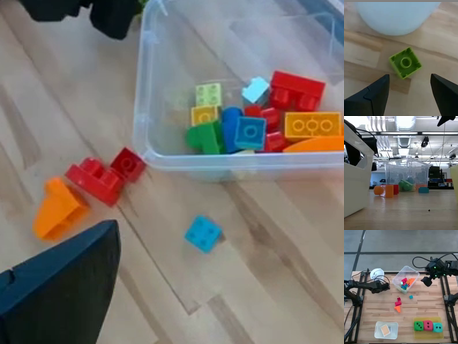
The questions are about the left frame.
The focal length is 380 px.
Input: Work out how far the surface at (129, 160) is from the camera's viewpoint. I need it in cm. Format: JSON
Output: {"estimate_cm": 48.2}
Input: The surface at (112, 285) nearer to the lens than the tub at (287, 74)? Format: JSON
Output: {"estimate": true}
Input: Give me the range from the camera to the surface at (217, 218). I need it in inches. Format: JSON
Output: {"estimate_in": 17.8}
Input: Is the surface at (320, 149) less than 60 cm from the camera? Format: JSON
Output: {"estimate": true}
